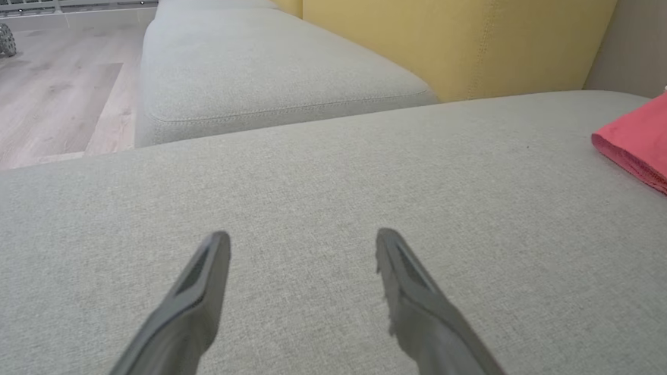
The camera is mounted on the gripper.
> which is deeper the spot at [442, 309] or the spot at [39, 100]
The spot at [39, 100] is further.
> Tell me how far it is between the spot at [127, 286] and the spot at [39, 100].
roughly 180.6 centimeters
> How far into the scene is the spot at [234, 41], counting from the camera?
Close to 83.3 centimeters.
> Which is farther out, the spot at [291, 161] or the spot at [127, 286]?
The spot at [291, 161] is further.
